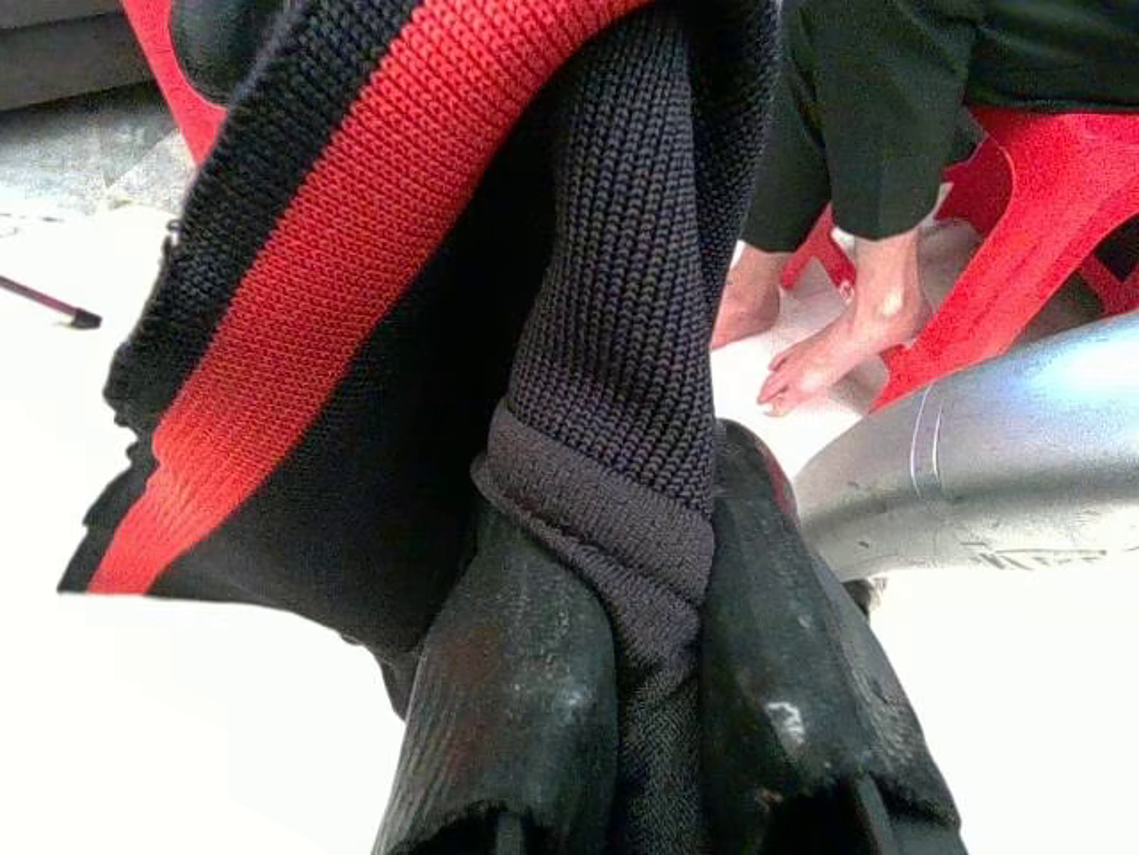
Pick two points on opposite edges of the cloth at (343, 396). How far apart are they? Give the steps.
Real size ≈ 5.6 cm
Edges: (111, 376), (714, 428)
Size in pixels = √((714 - 111)² + (428 - 376)²) = 605 px
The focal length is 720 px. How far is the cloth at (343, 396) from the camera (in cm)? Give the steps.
Distance = focal length × real size / size in pixels = 720 × 5.6 / 605 = 6.7 cm
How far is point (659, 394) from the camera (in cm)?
6.3
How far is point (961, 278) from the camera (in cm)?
73.1
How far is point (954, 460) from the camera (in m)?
0.31
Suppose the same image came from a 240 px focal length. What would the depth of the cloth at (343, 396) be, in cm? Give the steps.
Distance = focal length × real size / size in pixels = 240 × 5.6 / 605 = 2.2 cm
